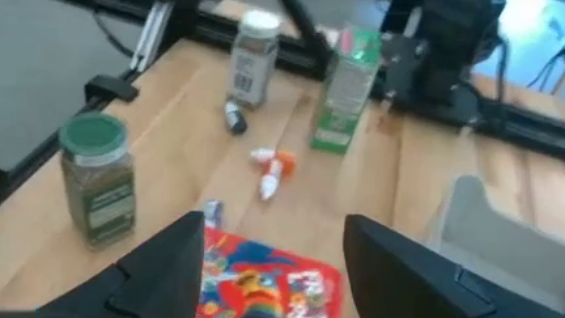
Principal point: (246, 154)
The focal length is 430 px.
Query: where is the green-lidded oregano jar relative to the camera? answer as x, y, z in centimeters, using x right, y down, z forward.
Result: (-9.8, 1.2, 29.3)
